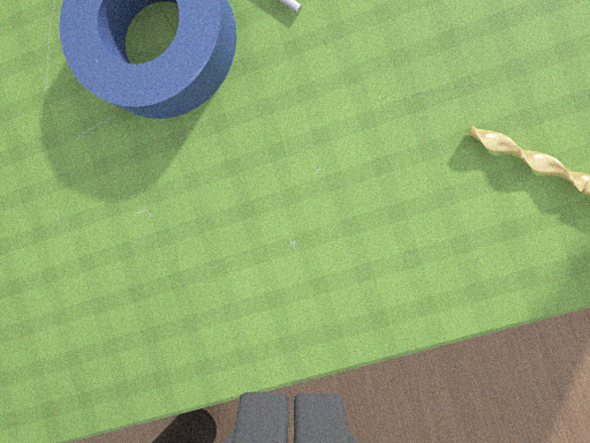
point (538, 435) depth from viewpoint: 0.783 metres
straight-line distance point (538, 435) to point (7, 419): 0.870 metres
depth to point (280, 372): 0.169 metres
